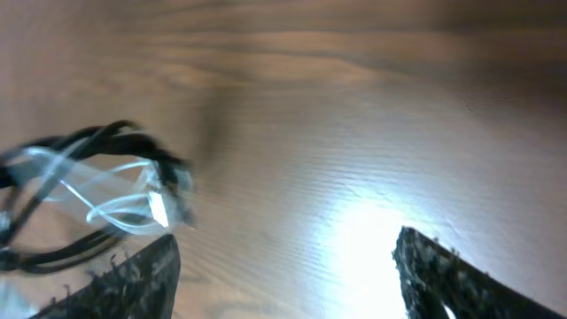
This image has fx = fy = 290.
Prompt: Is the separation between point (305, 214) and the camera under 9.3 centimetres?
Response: No

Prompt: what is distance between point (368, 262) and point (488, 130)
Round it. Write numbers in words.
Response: Ten centimetres

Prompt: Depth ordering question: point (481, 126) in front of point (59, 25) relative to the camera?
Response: Yes

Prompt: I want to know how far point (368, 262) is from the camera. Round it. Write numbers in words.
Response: Nineteen centimetres

